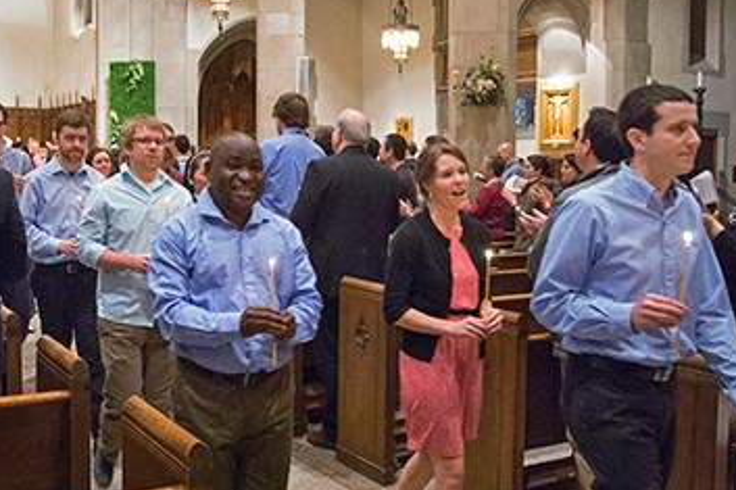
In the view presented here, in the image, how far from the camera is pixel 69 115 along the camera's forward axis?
188 inches

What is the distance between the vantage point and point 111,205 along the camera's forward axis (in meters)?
4.05

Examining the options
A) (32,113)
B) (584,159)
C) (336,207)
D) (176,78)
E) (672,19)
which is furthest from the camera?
(32,113)

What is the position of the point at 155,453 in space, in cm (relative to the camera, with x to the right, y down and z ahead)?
(-47, 46, 197)

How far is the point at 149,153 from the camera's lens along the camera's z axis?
405 centimetres

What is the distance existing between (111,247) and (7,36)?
17.1 meters

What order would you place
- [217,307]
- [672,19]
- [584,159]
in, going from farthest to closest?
[672,19]
[584,159]
[217,307]

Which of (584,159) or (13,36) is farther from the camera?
(13,36)

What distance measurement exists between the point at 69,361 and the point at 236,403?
1.68ft

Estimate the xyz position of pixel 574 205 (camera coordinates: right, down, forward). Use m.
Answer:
(0.57, -0.11, 2.64)

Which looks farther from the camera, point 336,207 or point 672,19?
point 672,19

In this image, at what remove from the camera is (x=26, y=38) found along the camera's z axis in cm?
1941

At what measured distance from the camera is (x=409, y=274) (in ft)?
10.7

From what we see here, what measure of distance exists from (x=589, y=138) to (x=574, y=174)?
321 cm

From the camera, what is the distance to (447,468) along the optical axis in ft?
10.4

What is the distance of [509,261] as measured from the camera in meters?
6.12

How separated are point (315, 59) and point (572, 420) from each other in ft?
45.5

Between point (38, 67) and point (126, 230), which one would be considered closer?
point (126, 230)

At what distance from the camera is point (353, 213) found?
193 inches

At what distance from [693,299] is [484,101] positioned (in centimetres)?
705

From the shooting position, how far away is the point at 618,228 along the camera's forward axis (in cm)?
261

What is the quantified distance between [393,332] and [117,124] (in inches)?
404

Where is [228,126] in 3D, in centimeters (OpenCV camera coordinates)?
(-266, -226, 1735)
